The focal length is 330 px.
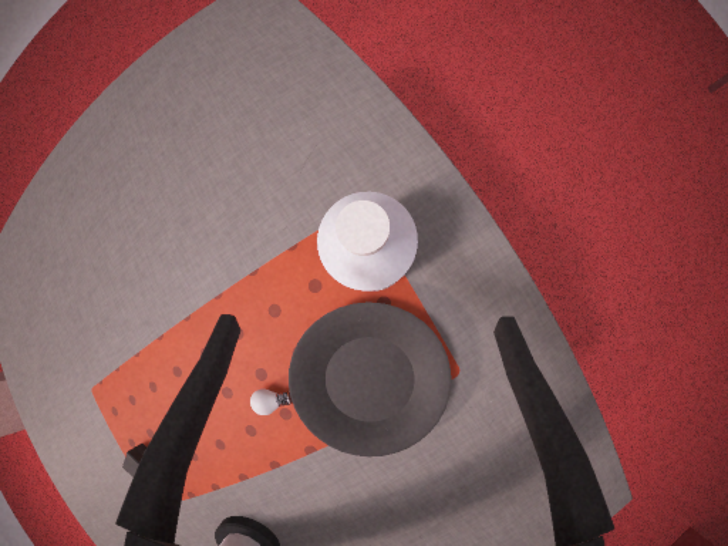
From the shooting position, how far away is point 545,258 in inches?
43.97

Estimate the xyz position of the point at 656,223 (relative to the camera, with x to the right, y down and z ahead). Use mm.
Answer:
(1376, -231, 1083)

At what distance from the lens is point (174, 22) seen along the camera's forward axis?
1.32 meters

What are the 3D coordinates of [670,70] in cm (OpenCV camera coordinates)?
(195.3, -129.1, 110.7)

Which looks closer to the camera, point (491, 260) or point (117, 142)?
point (491, 260)

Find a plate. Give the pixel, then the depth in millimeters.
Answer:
(370, 378), 318 millimeters

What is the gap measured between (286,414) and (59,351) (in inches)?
16.36

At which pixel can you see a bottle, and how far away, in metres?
[367, 238], 0.177 metres

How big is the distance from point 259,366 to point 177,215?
207 millimetres

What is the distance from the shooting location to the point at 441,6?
3.974 ft

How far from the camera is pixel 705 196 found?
3.474 ft

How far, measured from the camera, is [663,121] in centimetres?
110.1

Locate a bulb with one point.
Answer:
(269, 401)

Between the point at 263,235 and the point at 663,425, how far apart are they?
1939 mm

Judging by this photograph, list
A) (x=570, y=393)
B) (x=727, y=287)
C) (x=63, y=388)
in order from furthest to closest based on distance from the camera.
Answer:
(x=727, y=287), (x=63, y=388), (x=570, y=393)

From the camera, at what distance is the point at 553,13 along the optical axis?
117.4 cm

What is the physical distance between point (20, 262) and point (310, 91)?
62.8cm

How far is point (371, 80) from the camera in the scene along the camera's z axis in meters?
0.34

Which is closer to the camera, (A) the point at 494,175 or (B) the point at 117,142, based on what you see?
(B) the point at 117,142

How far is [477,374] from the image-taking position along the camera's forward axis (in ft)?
1.03
